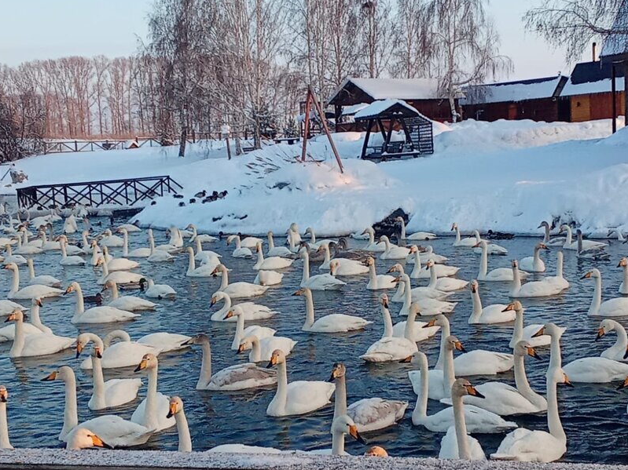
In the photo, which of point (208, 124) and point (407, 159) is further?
point (208, 124)

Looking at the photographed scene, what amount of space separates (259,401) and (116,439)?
182 cm

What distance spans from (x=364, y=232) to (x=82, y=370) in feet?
43.6

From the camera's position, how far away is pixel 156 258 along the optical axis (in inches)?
840

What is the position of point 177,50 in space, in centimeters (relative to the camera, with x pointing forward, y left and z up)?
(4782, 729, 985)

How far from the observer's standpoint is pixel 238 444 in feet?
25.8

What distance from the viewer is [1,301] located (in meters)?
15.6

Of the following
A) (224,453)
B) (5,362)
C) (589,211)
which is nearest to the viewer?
(224,453)

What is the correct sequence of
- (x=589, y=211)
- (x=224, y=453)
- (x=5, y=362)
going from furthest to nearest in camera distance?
(x=589, y=211), (x=5, y=362), (x=224, y=453)

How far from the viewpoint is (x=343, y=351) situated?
11702mm

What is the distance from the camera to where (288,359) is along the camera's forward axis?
37.6 ft

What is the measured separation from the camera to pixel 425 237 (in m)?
22.6

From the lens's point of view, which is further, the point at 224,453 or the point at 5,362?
the point at 5,362

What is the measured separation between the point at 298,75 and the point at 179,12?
8.29 metres

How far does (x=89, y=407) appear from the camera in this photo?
980 cm

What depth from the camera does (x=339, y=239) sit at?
2279 centimetres

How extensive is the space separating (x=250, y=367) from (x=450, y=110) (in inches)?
1682

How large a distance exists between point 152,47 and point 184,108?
18.7 feet

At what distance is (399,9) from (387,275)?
48509mm

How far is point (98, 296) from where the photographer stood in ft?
53.1

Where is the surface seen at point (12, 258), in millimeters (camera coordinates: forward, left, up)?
(21641, 7231, -568)

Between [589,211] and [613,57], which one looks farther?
[613,57]

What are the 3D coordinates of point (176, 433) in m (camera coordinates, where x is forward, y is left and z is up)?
(8.81, 1.35, -1.96)
